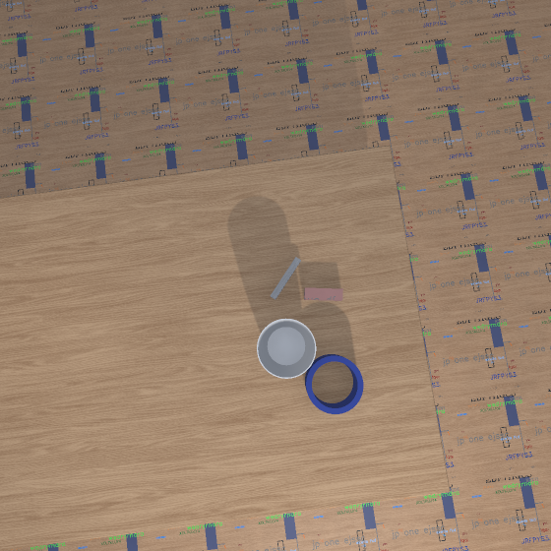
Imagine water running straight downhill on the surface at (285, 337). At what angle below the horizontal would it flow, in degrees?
Roughly 0 degrees.
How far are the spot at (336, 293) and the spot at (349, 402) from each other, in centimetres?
Roughly 18.4 cm.
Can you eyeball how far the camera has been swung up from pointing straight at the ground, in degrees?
Roughly 7 degrees.
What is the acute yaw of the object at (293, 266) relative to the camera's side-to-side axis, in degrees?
Roughly 57 degrees.
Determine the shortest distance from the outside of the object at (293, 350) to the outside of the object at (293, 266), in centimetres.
Roughly 4.6 cm.
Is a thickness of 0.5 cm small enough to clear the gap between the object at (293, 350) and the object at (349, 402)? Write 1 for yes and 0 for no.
1
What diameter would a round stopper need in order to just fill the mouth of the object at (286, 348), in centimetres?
Roughly 8.9 cm.
